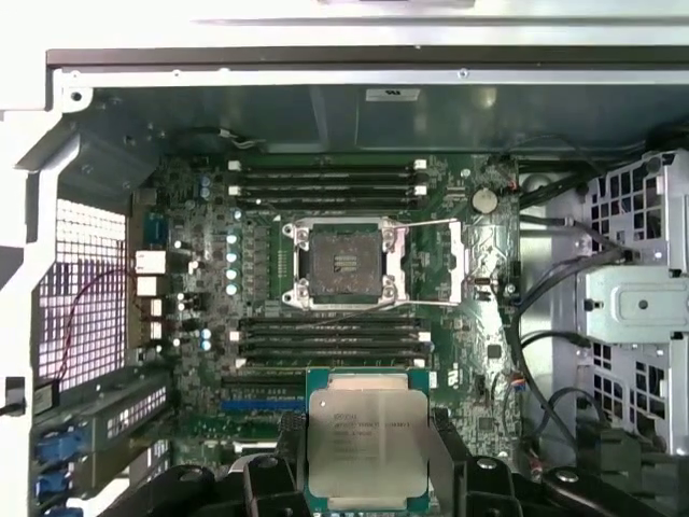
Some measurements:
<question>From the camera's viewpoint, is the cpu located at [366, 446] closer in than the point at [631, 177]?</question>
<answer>Yes.</answer>
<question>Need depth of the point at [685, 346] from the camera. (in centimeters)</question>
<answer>26.7cm.</answer>
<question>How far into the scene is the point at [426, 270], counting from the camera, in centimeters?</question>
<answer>35.1cm.</answer>
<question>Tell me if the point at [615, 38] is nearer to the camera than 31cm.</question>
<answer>Yes.</answer>
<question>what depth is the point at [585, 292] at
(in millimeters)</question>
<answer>269mm.</answer>
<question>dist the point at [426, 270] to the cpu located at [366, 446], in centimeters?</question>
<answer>21.7cm.</answer>
